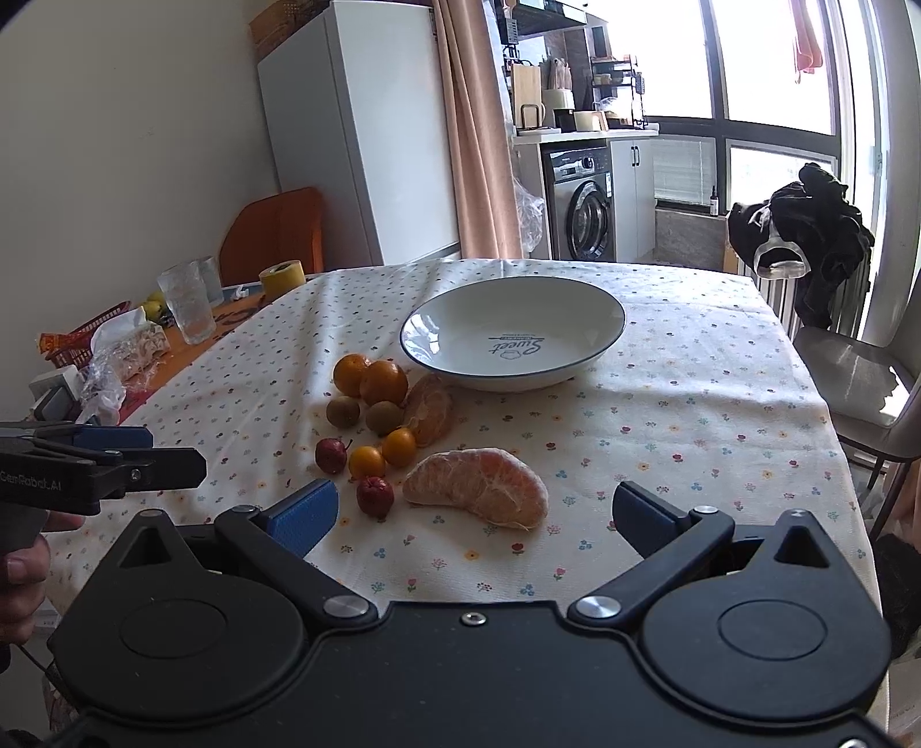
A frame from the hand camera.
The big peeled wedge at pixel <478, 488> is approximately 4.2 centimeters in width.
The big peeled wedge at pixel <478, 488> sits 25.5 centimeters from the camera.
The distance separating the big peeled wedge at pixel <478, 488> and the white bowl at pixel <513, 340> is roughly 20.3 centimeters.
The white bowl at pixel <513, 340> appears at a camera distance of 42.5 centimeters.
